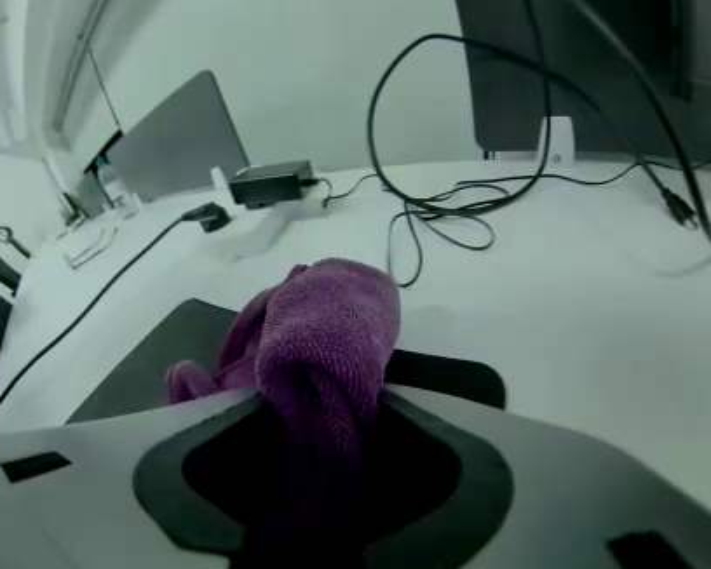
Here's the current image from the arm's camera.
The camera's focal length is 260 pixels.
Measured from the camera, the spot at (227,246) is ten inches away.
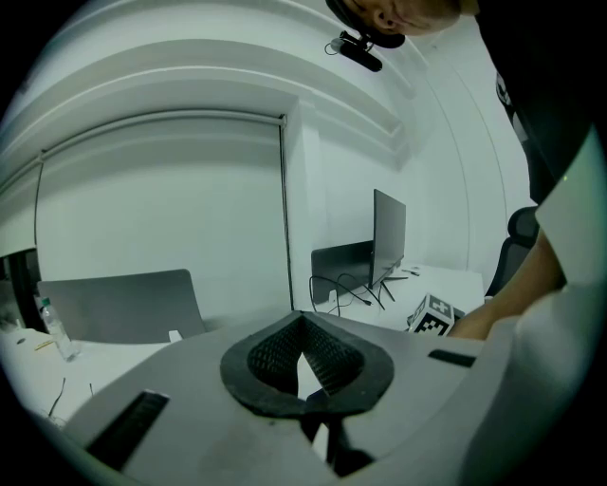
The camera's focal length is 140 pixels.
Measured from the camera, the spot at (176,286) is thirteen inches away.
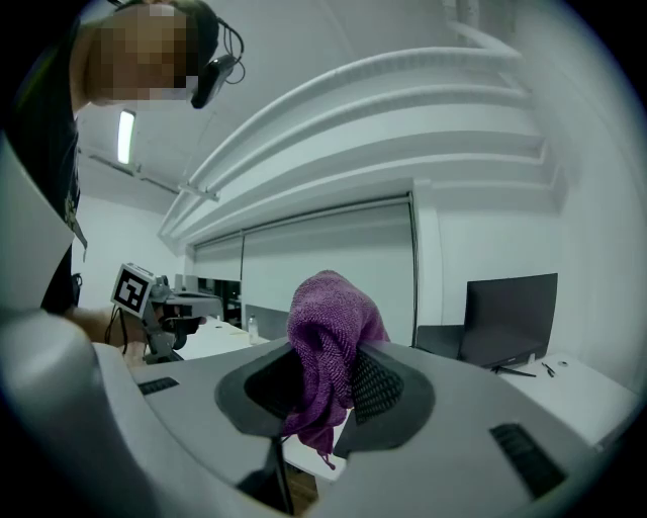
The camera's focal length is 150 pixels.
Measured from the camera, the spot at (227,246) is seventy-one inches away.
